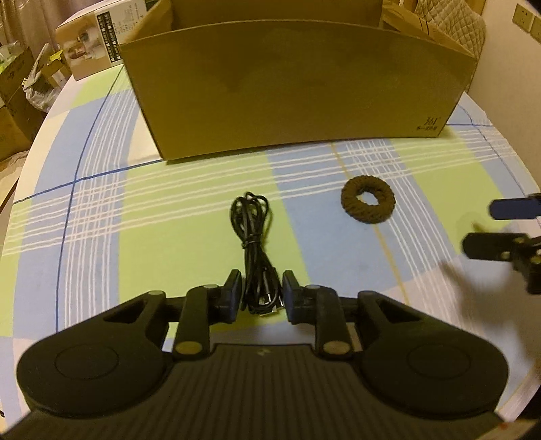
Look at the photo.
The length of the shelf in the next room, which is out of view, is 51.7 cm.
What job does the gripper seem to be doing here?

It seems to be picking up or placing a dark, looped strip on the table.

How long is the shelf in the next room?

The shelf in the next room is 51.7 cm long.

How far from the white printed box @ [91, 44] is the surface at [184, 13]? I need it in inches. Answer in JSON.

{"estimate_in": 8.8}

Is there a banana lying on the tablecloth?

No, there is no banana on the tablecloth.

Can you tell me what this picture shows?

A black gripper holds one end of a dark, looped strip over a striped tablecloth, with a brown ring and a large cardboard box nearby.

